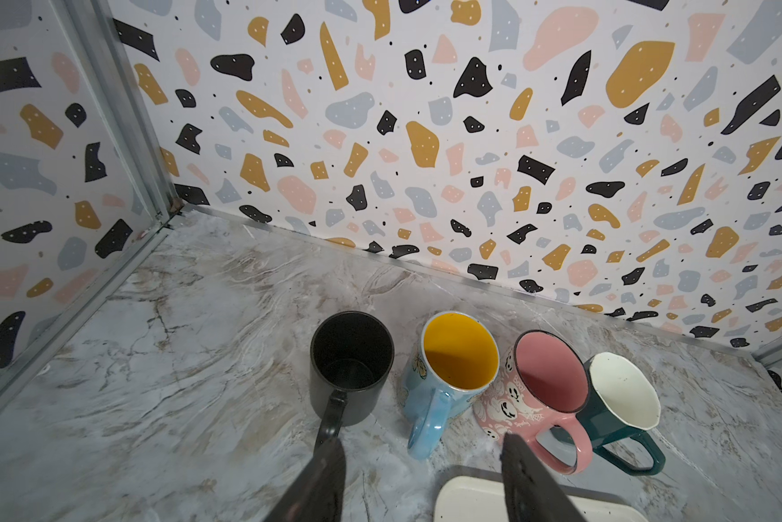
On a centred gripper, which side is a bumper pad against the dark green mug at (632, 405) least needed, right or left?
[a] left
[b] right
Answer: [a]
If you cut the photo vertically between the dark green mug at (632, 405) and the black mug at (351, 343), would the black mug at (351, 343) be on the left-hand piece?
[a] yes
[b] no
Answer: [a]
